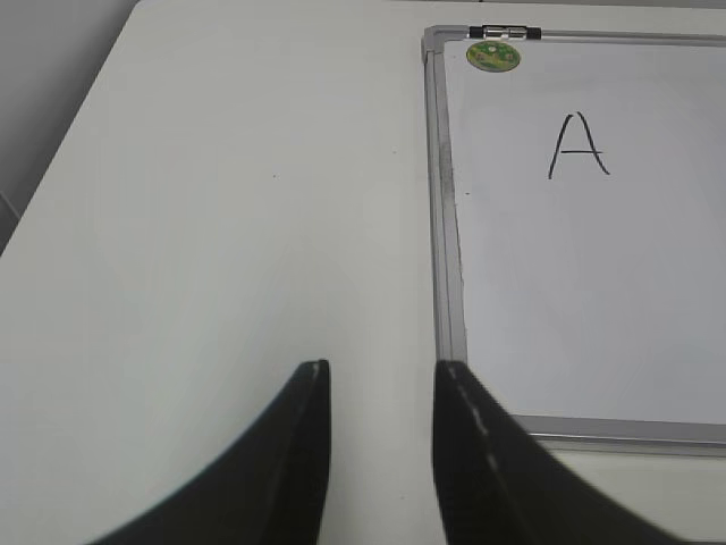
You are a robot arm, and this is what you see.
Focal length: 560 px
Question: the camera and the point at (585, 130) more than 30 centimetres apart? Write 1 for yes and 0 for no.
Answer: 1

Question: The point at (160, 52): less than 40 centimetres from camera? Write 1 for yes and 0 for no.
Answer: 0

Question: Next, the distance between the point at (594, 467) and the point at (401, 258). [centimetres] Round it. Spell it out.
Answer: twenty centimetres

Question: Give me the range from the camera to the point at (719, 294). [centimetres] Round it. Spell it out.
Answer: forty-two centimetres

